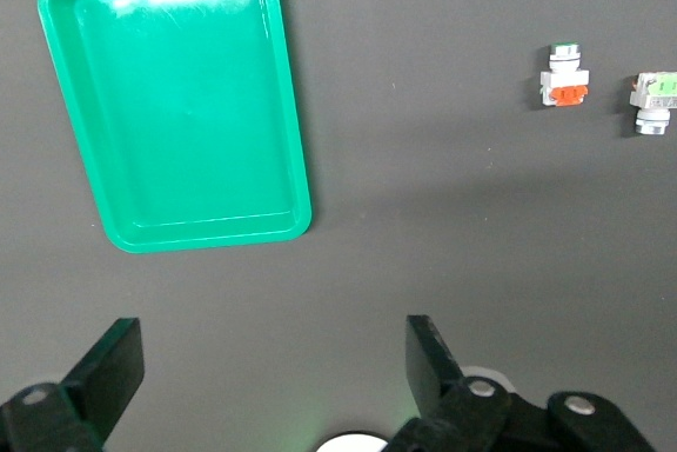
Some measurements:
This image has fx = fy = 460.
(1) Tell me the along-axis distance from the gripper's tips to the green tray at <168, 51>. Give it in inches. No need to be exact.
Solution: 15 inches
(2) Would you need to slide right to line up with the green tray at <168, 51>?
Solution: No
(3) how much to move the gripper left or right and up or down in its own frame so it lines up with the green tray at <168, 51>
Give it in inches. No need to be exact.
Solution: 6 inches left and 7 inches up
